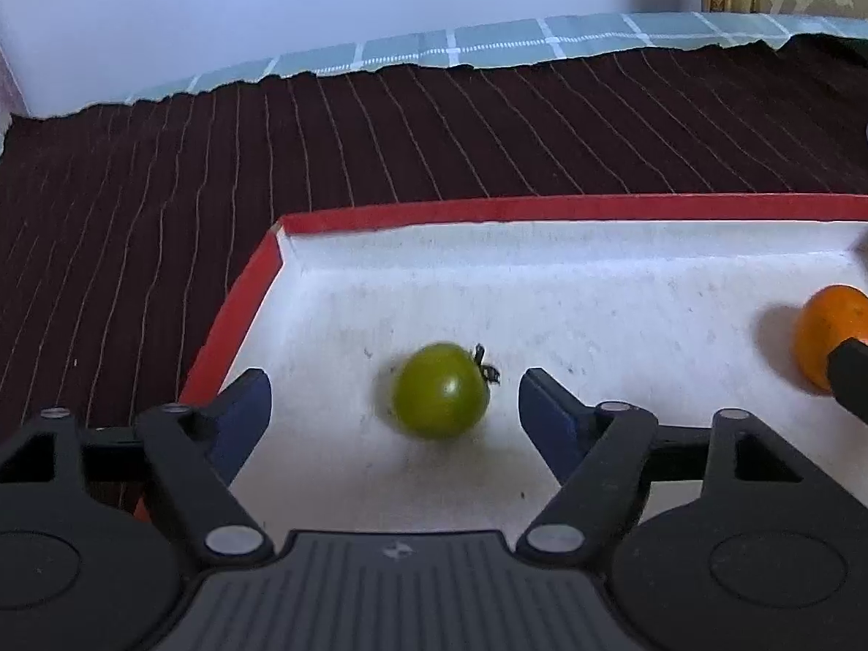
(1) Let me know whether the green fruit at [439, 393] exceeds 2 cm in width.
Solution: yes
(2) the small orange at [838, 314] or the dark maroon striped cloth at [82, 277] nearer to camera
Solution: the small orange
